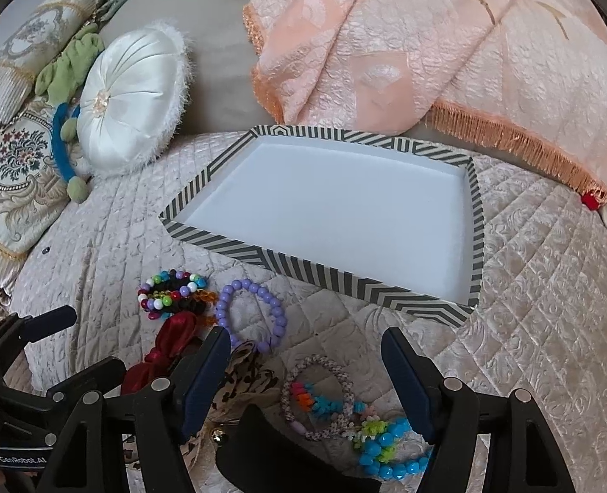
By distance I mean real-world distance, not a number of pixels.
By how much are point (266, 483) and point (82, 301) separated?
1.049 feet

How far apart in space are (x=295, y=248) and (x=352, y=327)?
3.82 inches

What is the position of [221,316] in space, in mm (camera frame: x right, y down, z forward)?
(-68, 58, 206)

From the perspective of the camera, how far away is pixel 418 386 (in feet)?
0.210

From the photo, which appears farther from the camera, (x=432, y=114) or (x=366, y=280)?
(x=432, y=114)

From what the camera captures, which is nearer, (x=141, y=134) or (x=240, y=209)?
(x=240, y=209)

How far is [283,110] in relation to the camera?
17.64 inches

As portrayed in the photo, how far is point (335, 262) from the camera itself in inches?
9.43

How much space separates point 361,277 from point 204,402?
13.9cm

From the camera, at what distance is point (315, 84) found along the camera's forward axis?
1.232 feet

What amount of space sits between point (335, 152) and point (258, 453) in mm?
367

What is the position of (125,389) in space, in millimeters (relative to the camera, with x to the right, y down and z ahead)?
(-136, 106, 142)

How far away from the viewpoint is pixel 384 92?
0.340 meters

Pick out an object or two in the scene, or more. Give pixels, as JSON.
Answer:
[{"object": "blue bead bracelet", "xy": [393, 455]}, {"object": "braided bracelet", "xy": [321, 391]}]

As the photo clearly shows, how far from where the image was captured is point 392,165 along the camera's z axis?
329mm

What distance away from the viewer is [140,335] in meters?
0.211

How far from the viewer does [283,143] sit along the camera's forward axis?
398 mm

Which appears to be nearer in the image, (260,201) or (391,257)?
(391,257)
